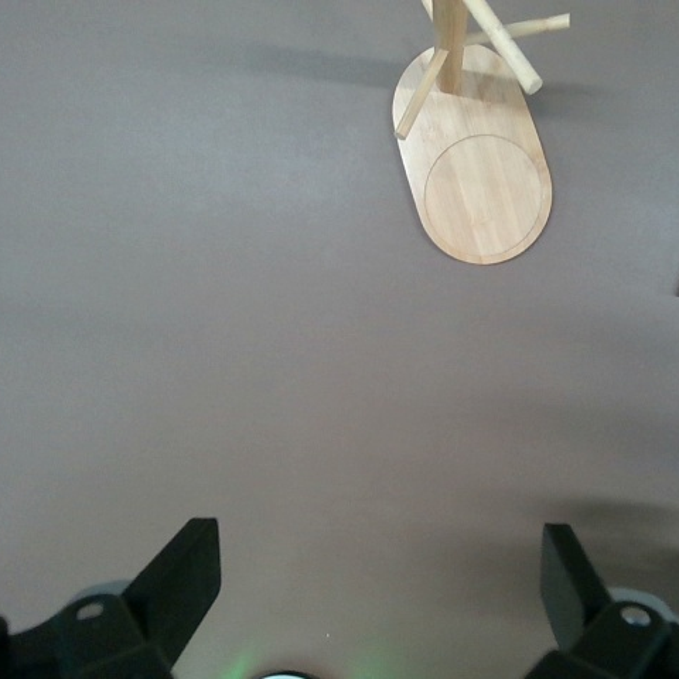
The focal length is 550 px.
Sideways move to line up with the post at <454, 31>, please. 37 mm right
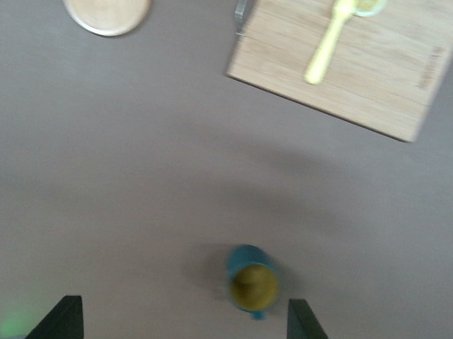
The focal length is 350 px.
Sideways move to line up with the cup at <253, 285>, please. 86 mm right
